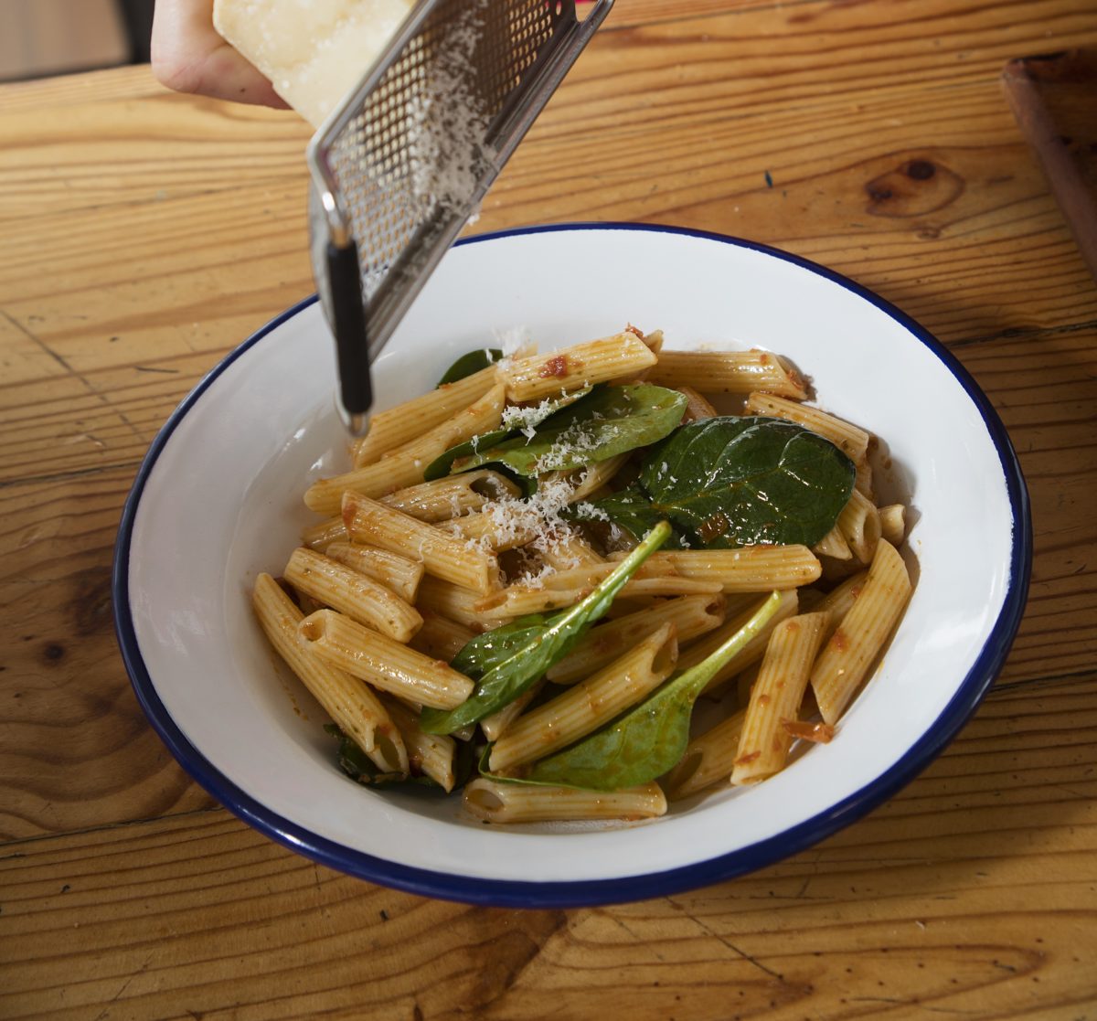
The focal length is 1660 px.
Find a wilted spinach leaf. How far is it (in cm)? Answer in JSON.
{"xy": [740, 483], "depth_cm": 43.9}
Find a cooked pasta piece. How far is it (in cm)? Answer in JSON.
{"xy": [739, 567], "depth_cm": 43.0}
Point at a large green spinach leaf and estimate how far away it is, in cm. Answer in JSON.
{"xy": [644, 728], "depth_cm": 40.7}
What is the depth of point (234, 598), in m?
0.448
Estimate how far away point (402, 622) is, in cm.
43.1
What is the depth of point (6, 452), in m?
0.527
